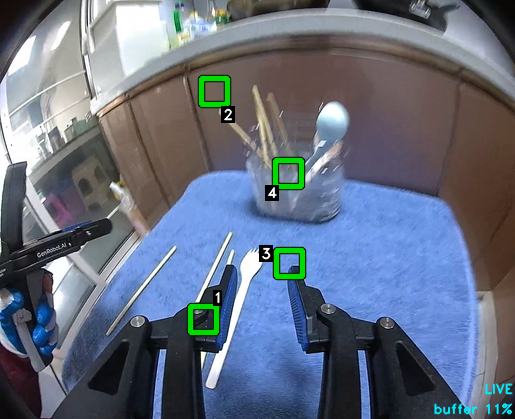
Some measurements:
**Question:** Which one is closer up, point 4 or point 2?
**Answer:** point 4

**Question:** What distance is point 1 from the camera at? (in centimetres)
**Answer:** 7

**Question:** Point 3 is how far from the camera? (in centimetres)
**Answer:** 26

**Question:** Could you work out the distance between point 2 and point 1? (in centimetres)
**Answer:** 42

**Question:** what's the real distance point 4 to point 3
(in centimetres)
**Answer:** 12

